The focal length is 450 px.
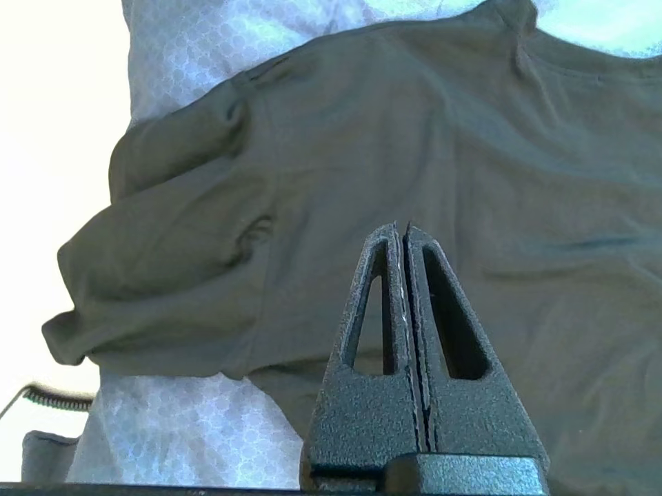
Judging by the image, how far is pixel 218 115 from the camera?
0.232 meters

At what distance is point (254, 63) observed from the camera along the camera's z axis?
0.794ft

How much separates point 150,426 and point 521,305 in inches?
9.12

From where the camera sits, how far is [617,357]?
29.5 centimetres

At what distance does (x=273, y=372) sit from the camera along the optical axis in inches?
9.41

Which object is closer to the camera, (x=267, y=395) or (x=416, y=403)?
(x=416, y=403)

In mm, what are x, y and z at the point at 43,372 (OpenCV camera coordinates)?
(-494, 215, 794)

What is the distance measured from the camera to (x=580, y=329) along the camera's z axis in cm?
28.7

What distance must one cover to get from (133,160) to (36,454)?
328 mm

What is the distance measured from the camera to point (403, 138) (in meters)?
0.253

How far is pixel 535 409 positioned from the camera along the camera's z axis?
0.269 meters

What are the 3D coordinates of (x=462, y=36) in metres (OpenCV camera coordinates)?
(0.079, -0.127, 0.264)

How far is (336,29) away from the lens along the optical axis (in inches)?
9.87

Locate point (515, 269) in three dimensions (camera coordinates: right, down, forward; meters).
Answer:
(0.115, 0.014, 0.270)

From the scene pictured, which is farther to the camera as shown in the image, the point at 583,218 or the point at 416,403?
the point at 583,218

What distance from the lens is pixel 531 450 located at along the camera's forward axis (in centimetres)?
6.9

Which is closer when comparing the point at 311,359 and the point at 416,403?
the point at 416,403

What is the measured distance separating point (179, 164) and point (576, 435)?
29.4 cm

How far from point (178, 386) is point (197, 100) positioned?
0.154 meters

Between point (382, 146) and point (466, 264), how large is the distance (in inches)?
3.36

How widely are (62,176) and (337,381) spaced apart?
2.940ft
